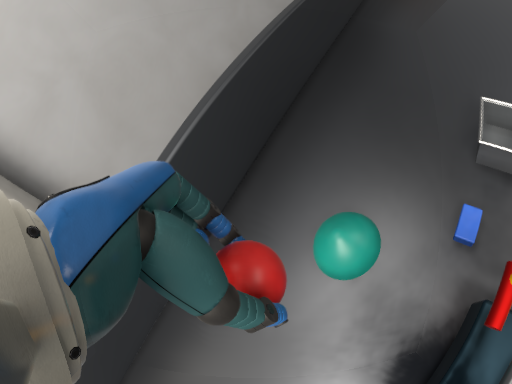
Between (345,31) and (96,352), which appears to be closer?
(96,352)

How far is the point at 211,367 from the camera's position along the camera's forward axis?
383 millimetres

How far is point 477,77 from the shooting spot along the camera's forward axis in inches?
12.61

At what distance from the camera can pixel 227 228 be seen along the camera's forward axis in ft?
0.553

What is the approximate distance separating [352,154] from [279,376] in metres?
0.434

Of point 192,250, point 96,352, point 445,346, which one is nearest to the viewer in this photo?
point 192,250

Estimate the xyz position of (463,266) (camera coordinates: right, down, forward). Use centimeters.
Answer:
(29.8, 10.7, 23.6)

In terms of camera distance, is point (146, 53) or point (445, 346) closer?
point (445, 346)

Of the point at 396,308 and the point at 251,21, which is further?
the point at 251,21

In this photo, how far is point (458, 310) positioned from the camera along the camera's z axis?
0.212 meters

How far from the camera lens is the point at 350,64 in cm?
57.9

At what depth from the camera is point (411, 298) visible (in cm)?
26.5

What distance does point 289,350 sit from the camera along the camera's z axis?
1.077 ft

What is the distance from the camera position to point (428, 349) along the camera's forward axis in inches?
8.35

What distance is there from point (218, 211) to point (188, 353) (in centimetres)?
45.3

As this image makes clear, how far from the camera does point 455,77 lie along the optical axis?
0.358m

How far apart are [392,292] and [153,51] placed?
3.666ft

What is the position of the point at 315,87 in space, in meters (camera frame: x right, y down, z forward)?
(0.169, -0.297, 0.615)

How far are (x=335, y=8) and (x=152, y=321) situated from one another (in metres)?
1.150

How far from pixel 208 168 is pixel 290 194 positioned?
0.619 ft

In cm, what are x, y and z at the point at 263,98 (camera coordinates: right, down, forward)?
(1.9, -23.4, 56.1)

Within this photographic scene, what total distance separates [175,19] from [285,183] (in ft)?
3.017

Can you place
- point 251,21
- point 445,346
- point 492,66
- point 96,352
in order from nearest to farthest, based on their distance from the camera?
point 445,346 < point 492,66 < point 96,352 < point 251,21
